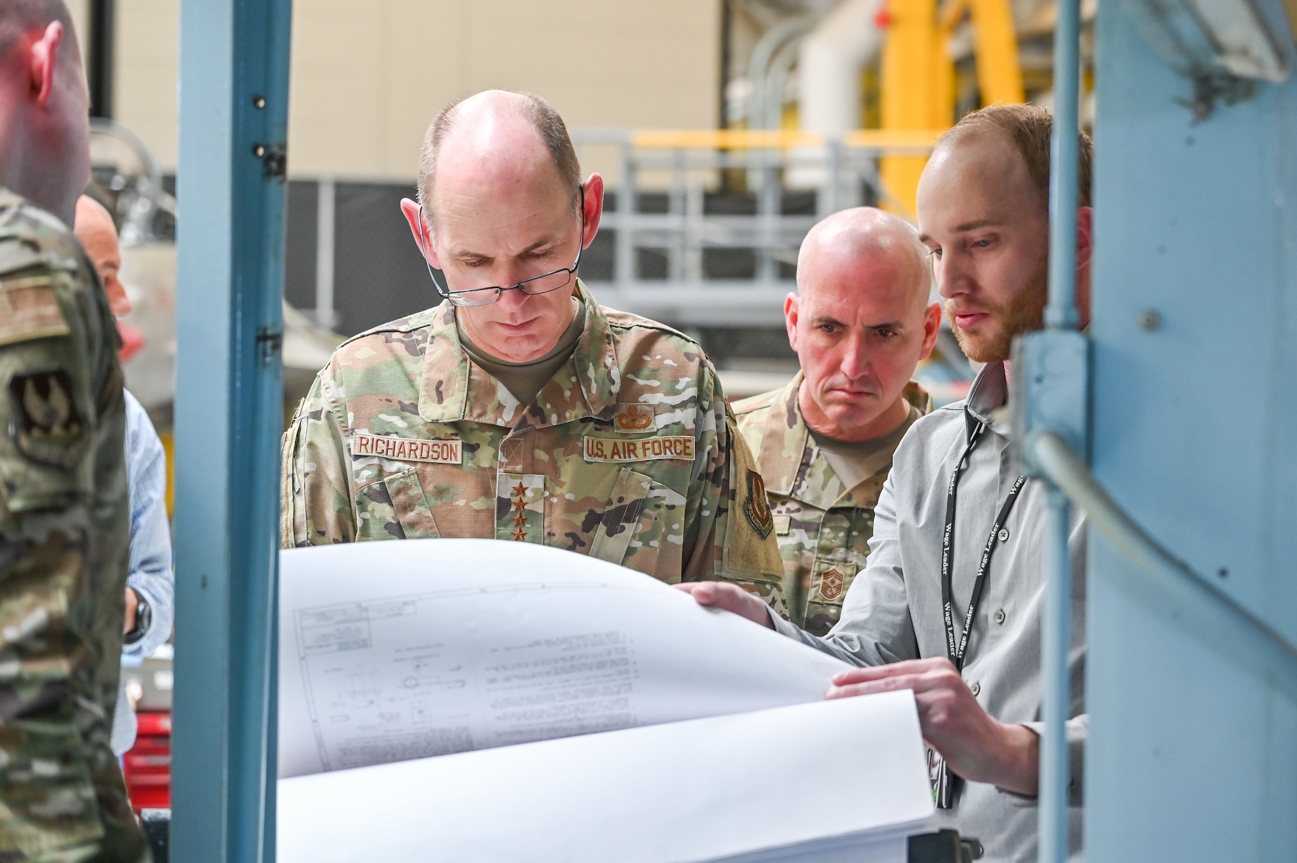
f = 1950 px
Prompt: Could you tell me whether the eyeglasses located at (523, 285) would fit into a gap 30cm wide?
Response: yes

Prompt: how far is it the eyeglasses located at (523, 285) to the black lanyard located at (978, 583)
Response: 654mm

